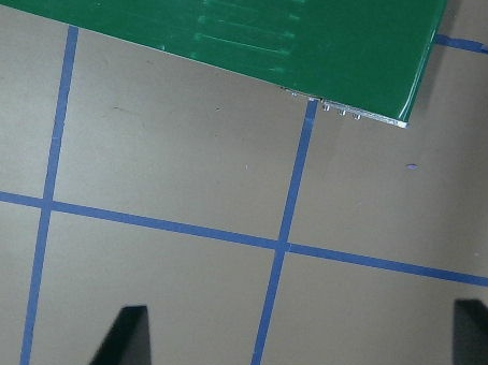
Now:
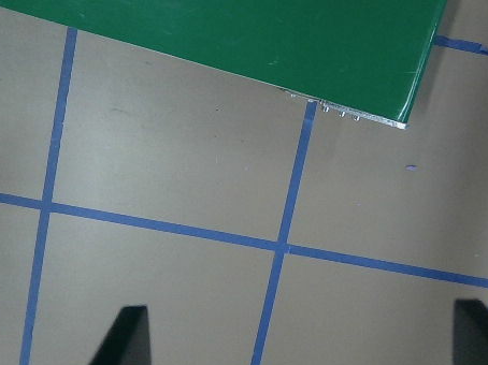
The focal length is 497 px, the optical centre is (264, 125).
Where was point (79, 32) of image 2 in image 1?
[80, 31]
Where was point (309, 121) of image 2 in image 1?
[309, 120]
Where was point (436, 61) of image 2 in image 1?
[437, 60]
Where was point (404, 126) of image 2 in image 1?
[405, 124]
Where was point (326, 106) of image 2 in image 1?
[327, 105]
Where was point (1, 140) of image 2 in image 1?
[2, 138]
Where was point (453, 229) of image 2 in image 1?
[453, 228]
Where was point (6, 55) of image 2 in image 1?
[7, 54]
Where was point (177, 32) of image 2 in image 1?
[178, 31]
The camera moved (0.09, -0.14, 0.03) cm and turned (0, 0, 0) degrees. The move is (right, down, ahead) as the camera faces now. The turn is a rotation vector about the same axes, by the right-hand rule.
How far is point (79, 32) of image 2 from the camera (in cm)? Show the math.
Same point in image 1: (80, 31)
Lens distortion: small
Corrected for the turn = (80, 31) rotated by (0, 0, 0) degrees = (80, 31)
Shift in x = 80 - 79 = 1 px, too small to triangulate
Estimated depth ≈ 48.0 cm
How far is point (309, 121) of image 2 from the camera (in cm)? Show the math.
Same point in image 1: (309, 120)
Lens distortion: small
Corrected for the turn = (309, 120) rotated by (0, 0, 0) degrees = (309, 120)
Shift in y = 120 - 121 = -1 px, too small to triangulate
Estimated depth ≈ 49.8 cm
